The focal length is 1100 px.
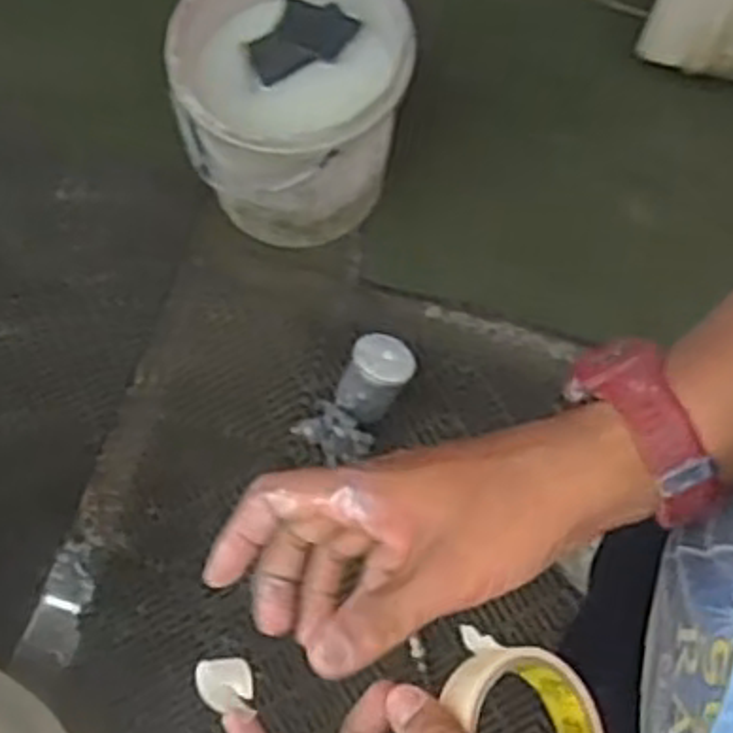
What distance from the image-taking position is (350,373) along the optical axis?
140.5 cm

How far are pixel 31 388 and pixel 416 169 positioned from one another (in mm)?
625

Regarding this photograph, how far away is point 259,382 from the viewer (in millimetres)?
1508

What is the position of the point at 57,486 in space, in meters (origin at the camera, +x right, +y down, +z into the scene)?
(-0.420, 0.163, 1.456)

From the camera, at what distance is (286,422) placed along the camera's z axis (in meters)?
1.499

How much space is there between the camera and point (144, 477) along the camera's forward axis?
4.742 ft

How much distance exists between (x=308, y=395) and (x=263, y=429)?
78mm

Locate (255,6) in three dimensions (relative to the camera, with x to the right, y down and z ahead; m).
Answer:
(-0.145, -0.463, 1.450)

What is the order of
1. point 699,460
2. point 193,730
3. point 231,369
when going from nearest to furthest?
1. point 699,460
2. point 193,730
3. point 231,369

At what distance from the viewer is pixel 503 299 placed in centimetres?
164.2

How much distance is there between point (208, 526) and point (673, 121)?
865mm

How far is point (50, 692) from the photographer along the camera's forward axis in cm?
137.6

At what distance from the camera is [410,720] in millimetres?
439

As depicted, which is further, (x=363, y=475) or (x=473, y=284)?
(x=473, y=284)

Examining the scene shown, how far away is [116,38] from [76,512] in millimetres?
806

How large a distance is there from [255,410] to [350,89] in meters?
0.436

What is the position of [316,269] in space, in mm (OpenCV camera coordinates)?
(-74, -139, 1593)

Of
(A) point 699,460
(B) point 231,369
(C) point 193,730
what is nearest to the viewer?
(A) point 699,460

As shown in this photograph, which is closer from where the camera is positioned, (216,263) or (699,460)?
(699,460)

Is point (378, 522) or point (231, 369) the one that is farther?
point (231, 369)

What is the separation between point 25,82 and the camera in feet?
5.940

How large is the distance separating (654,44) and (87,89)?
89.0cm

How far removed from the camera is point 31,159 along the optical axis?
61.96 inches
